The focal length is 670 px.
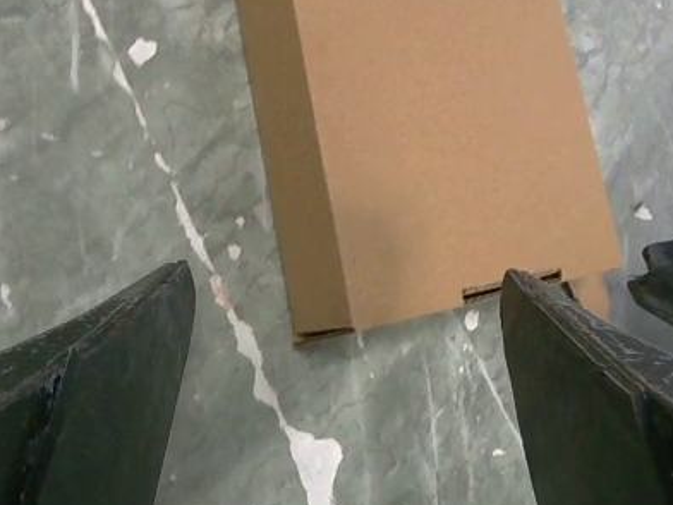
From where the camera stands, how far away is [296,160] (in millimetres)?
184

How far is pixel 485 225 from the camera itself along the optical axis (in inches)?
8.06

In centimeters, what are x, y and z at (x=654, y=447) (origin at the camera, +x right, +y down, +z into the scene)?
(3.6, 2.2, 7.7)

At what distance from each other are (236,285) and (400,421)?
0.231 ft

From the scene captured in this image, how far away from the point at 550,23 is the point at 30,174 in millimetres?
189

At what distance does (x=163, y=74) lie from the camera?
0.602ft

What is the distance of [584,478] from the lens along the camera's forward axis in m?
0.10

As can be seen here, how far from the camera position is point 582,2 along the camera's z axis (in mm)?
330

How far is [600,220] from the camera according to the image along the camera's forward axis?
244 millimetres

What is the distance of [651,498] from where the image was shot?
77mm

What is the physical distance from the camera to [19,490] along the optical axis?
0.08m

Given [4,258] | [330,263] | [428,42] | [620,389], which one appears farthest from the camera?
[428,42]

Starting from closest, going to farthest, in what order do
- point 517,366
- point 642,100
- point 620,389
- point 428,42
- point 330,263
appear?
point 620,389
point 517,366
point 330,263
point 428,42
point 642,100

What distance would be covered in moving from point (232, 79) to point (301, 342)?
0.08 meters

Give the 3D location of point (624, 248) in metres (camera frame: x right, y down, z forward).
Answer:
(0.135, -0.002, 0.312)

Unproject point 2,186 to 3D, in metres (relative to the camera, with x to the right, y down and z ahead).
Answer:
(-0.077, -0.015, 0.155)

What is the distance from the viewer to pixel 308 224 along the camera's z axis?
18.2 centimetres

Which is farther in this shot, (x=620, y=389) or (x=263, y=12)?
(x=263, y=12)

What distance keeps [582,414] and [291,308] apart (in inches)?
4.27

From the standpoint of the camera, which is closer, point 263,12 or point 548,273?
point 263,12

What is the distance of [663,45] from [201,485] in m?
0.35

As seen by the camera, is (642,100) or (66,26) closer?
(66,26)
